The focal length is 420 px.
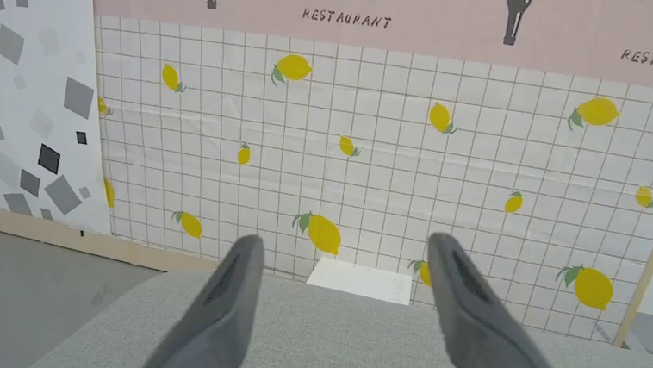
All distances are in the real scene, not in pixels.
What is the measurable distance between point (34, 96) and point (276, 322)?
1031 mm

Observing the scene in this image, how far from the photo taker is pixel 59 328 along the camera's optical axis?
3.011ft

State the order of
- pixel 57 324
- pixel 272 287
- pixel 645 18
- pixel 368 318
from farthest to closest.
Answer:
pixel 57 324, pixel 645 18, pixel 272 287, pixel 368 318

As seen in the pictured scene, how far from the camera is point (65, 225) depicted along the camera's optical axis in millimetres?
1191

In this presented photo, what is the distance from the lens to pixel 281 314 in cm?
42.6

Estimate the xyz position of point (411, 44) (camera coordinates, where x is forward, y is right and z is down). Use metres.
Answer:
(0.847, 0.164, -0.271)

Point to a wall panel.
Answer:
(382,140)

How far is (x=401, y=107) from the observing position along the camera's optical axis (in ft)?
2.894

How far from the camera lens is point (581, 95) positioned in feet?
2.633

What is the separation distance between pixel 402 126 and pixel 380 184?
133 millimetres

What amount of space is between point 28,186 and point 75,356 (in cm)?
105.1

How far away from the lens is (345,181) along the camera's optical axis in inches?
37.54

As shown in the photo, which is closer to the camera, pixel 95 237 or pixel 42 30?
pixel 42 30

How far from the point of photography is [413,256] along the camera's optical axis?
96.1 centimetres

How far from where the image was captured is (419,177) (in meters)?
0.913

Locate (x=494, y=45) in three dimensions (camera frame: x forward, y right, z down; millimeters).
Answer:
(815, 315, -260)

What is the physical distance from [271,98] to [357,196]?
0.283m

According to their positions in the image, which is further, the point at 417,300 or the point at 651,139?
the point at 417,300
